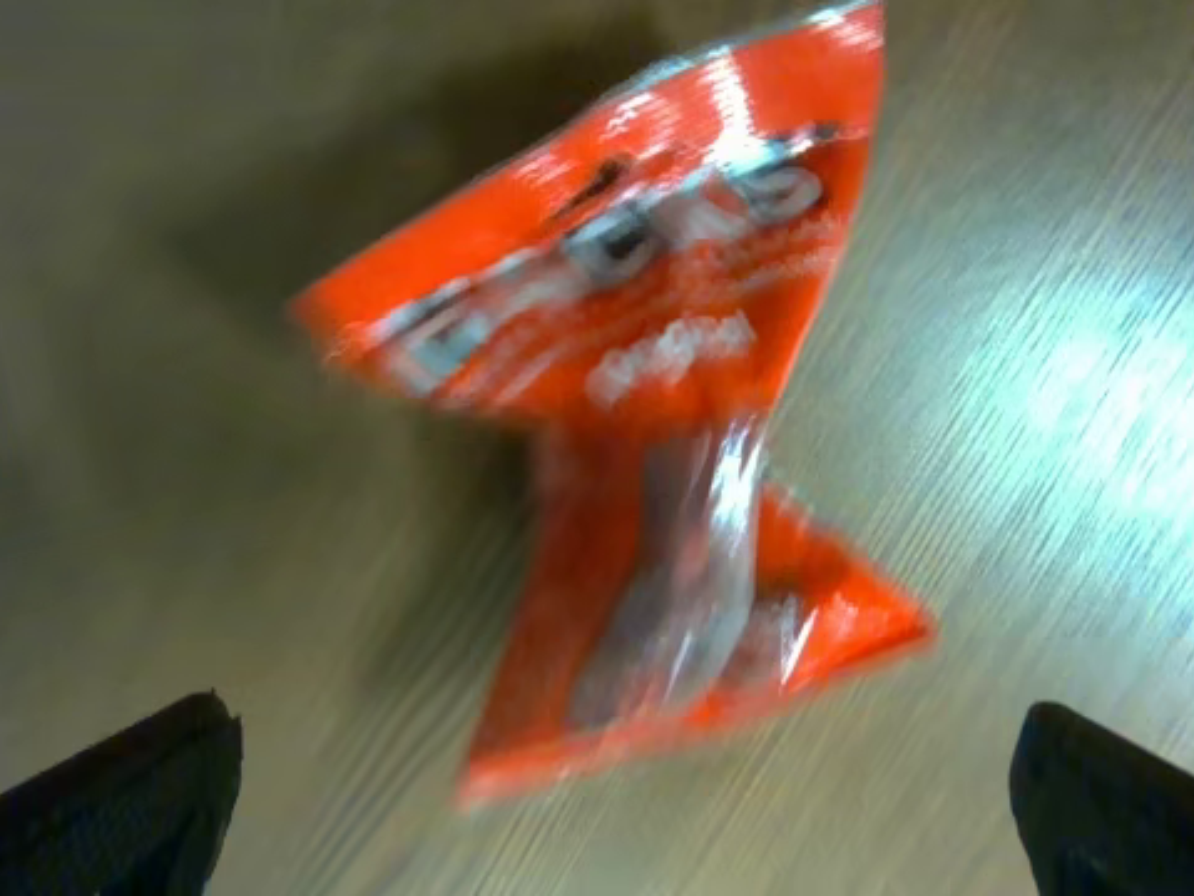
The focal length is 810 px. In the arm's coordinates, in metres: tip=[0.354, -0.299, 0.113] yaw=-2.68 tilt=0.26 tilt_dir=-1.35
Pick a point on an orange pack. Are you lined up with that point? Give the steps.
Orange pack: at (583, 307)
Where the gripper would land: (602, 559)
Error right in the image ≈ -0.003 m
Error up in the image ≈ 0.050 m
Image right, in the arm's axes = (cos(yaw), sin(yaw)) = (cos(-2.68), sin(-2.68)) = (-0.895, -0.445)
Image up, in the arm's axes = (-sin(yaw), cos(yaw)) = (0.445, -0.895)
Move = error right · image right + error up · image up = -0.003 · (-0.895, -0.445) + 0.050 · (0.445, -0.895) = (0.025, -0.043) m
New position = tip + move = (0.354, -0.299) + (0.025, -0.043) = (0.379, -0.342) m
Length of the move = √(0.025² + (-0.043)²) = 0.050 m
Lined up (within 0.02 m)? 0.050 ≥ 0.02, so no
